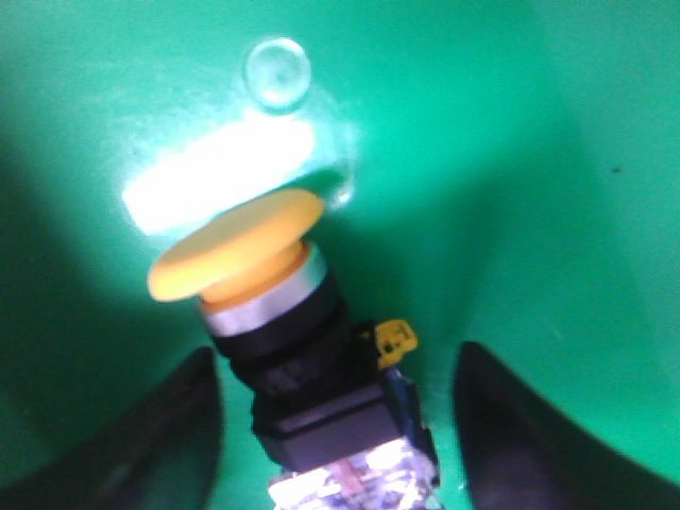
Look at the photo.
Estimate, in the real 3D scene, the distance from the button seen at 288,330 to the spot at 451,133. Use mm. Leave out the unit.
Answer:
61
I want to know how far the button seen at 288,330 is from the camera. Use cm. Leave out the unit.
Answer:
10.7
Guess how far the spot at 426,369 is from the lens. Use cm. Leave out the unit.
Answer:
9.9
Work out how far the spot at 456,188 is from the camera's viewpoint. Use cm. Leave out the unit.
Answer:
13.0
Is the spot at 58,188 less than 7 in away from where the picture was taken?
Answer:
Yes.
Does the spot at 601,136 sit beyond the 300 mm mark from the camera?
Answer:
No.
